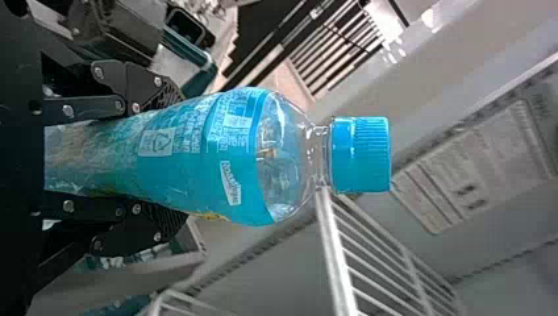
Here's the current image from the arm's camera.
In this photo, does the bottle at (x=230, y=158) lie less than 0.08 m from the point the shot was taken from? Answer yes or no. no
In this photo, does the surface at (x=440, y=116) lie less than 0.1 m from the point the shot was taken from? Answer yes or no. no
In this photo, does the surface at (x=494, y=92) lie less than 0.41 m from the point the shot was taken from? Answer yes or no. yes
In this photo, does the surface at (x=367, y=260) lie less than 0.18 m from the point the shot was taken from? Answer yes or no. no
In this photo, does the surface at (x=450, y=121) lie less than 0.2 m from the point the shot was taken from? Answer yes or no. no
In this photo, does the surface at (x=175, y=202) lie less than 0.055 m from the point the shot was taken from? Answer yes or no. no
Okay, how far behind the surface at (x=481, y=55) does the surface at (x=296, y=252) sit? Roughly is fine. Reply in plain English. 0.15 m more distance.
